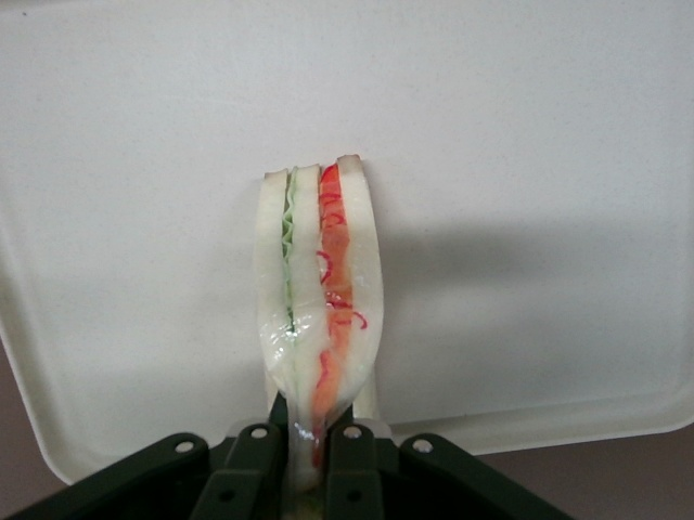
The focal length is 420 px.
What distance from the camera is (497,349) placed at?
0.231 m

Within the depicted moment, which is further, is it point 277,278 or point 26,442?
point 26,442

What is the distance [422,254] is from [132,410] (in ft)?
0.613

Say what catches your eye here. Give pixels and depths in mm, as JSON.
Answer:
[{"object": "sandwich", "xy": [317, 282], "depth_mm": 150}, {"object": "tray", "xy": [521, 163], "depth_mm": 209}]

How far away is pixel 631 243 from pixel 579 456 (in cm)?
12.8

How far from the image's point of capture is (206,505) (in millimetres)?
83

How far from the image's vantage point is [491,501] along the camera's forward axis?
0.293ft

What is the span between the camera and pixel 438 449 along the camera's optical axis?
4.24 inches

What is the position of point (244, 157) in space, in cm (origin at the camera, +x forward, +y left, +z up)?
(20.9, 5.2, 5.4)

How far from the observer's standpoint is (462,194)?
0.697 ft

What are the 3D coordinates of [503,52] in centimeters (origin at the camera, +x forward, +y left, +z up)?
(19.7, -7.2, 10.1)

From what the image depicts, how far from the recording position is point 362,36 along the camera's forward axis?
0.196 m

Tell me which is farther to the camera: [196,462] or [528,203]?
[528,203]

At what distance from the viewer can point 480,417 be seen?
0.240 m

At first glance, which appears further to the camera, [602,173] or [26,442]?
[26,442]

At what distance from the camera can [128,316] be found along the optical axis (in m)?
0.228

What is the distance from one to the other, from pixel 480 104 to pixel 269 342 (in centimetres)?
15.0

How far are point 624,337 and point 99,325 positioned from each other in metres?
0.288
